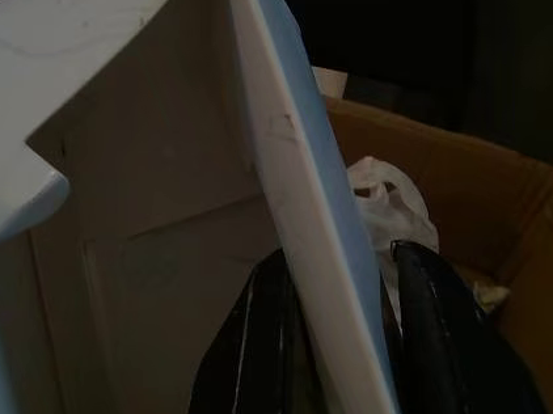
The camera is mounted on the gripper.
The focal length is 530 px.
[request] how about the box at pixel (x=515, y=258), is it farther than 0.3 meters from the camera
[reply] Yes
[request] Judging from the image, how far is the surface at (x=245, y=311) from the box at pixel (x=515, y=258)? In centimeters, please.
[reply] Around 57.0 centimeters, point to point.
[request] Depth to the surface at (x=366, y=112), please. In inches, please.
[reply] 21.8 inches, roughly.
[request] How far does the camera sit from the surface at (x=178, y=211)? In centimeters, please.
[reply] That's 13.4 centimeters.
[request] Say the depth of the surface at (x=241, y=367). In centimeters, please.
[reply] 7.0 centimeters or so.
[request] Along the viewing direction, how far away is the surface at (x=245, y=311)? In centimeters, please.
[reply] About 7.7 centimeters from the camera.
